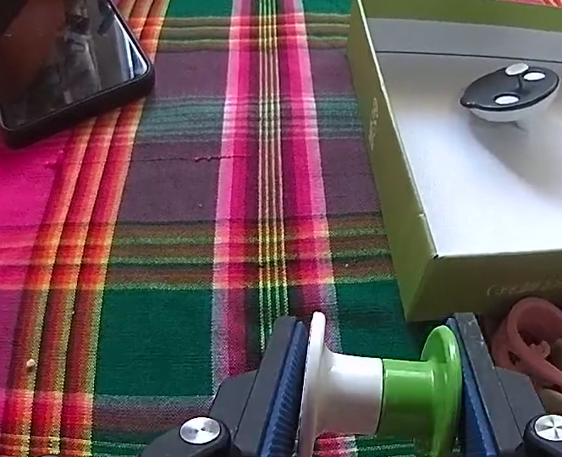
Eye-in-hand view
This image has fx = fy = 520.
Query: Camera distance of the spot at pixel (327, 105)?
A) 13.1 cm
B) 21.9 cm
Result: B
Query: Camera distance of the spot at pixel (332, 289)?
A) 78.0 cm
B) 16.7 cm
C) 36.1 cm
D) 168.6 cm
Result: B
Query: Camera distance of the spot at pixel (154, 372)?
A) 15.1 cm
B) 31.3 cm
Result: A
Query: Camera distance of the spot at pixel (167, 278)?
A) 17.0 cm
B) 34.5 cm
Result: A
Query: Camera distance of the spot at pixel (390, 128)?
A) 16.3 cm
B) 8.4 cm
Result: A
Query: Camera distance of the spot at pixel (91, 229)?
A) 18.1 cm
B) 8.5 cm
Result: A
